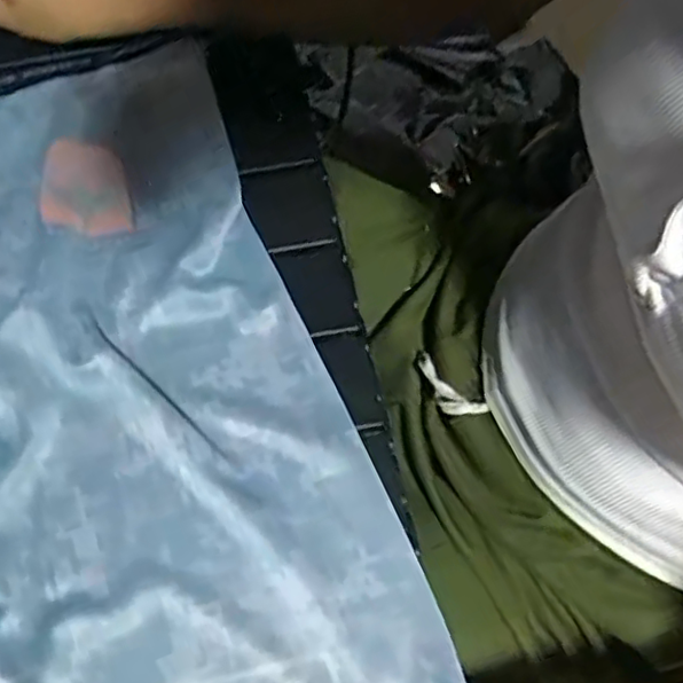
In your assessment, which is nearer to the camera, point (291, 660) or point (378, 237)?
point (291, 660)

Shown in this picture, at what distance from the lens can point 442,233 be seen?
1.718ft

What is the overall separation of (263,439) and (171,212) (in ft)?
0.50

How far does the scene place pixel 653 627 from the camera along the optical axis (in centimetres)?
39.0

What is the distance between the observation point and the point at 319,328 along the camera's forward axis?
39.6 cm

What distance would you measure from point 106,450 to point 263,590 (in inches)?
4.37

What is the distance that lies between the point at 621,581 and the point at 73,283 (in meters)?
0.35

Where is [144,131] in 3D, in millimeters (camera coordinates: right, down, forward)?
(-124, -129, 428)

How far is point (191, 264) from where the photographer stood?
1.292 ft

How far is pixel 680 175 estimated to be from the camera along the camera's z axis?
0.25 meters

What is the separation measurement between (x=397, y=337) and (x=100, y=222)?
0.20 metres

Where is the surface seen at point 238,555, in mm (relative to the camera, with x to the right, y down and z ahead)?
(-53, 110, 336)

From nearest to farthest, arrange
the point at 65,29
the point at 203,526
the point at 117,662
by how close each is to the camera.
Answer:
the point at 117,662, the point at 203,526, the point at 65,29

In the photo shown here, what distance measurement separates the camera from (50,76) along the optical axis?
17.52 inches

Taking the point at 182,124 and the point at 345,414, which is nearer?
the point at 345,414

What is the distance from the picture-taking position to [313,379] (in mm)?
373

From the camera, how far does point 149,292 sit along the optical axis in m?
0.39

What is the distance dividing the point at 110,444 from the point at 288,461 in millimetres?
96

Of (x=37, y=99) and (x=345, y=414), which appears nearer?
(x=345, y=414)

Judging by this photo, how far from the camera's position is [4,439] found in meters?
0.33

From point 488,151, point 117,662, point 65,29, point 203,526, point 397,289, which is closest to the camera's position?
point 117,662

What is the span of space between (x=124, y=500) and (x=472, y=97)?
77.0 centimetres

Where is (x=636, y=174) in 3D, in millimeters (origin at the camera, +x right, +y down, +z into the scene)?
(101, -57, 273)
